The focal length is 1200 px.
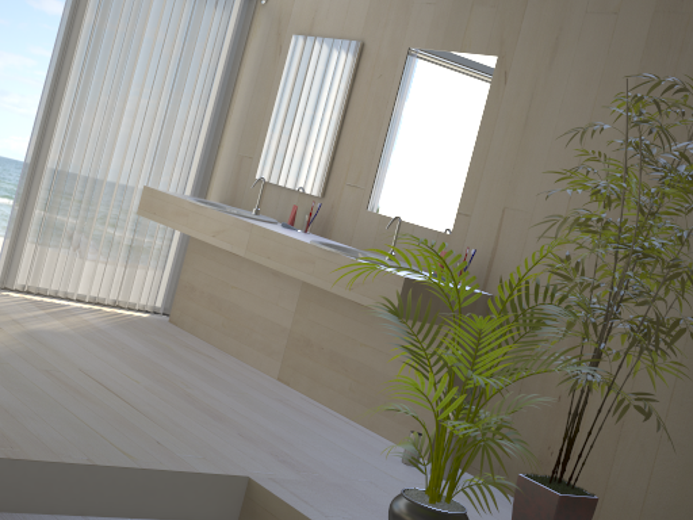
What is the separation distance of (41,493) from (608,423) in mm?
2238

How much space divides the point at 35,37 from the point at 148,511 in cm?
1343

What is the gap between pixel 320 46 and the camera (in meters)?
6.70

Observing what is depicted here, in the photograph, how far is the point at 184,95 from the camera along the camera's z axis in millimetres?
7100

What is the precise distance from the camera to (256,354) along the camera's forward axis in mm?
6497

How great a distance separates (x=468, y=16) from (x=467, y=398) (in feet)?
6.03

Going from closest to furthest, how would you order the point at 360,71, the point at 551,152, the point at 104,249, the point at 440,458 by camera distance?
the point at 440,458
the point at 551,152
the point at 360,71
the point at 104,249

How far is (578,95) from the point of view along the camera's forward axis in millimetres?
5209

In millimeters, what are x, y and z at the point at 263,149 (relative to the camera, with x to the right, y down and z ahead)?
(-487, -645, 6969)

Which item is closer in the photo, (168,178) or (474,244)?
(474,244)

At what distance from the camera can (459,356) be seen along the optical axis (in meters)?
3.73

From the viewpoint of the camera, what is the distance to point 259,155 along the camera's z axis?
7032mm

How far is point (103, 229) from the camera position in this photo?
6.93 m

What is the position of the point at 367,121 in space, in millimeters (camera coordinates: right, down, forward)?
(110, -732, 6297)

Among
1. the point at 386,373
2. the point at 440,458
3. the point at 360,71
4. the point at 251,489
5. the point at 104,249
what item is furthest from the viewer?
the point at 104,249

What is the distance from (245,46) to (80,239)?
159 cm

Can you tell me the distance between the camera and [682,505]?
14.9 feet

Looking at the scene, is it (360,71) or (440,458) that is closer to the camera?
(440,458)

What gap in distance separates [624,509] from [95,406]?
2.07 meters

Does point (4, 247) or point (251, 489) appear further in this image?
point (4, 247)

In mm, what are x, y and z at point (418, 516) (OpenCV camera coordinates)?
(216, 774, 3726)

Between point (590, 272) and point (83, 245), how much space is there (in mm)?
3166

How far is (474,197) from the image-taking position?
560 centimetres
